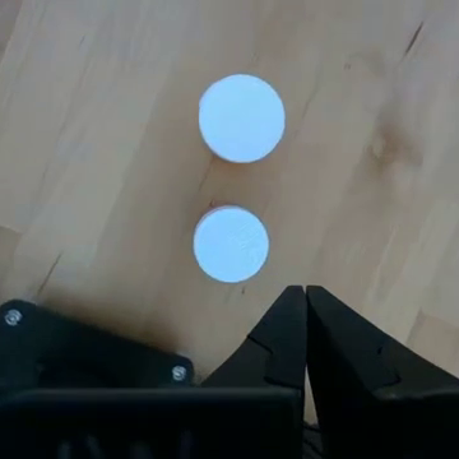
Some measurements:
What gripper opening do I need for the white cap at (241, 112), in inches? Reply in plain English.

Width-wise, the white cap at (241, 112) comes in at 1.7 in.

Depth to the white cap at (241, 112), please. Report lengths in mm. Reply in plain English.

In this image, the depth of the white cap at (241, 112) is roughly 213 mm.

